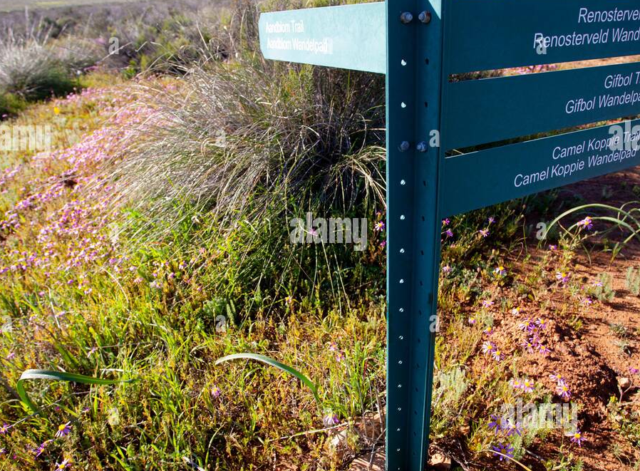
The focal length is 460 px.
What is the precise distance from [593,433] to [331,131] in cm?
267

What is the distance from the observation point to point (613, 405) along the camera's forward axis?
2123 millimetres

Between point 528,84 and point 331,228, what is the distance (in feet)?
5.82

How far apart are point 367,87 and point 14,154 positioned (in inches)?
196

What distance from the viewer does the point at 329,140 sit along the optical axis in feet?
12.1

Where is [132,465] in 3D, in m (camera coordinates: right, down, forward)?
(-0.81, 0.99, 1.93)

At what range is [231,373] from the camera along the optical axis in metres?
2.32

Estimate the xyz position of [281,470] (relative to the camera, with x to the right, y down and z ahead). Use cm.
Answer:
(-17, 103, 194)

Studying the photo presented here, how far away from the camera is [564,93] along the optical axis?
1729 mm

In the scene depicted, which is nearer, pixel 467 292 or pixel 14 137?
pixel 467 292

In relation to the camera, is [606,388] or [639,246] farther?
[639,246]

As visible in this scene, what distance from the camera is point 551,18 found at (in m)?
1.62

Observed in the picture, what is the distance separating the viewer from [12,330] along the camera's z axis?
2646 mm

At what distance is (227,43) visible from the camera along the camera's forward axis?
16.1ft

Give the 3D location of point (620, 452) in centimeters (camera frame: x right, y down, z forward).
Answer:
(132, 96, 193)

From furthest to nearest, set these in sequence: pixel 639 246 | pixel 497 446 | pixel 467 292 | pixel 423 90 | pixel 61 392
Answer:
pixel 639 246 → pixel 467 292 → pixel 61 392 → pixel 497 446 → pixel 423 90

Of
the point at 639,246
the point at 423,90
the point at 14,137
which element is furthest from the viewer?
the point at 14,137

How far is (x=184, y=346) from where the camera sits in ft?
8.27

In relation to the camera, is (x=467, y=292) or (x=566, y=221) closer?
(x=467, y=292)

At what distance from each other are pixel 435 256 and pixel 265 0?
3.98 m

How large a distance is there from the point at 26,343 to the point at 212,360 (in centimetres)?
103

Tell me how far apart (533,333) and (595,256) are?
3.99 feet

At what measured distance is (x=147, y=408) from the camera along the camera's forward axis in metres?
2.19
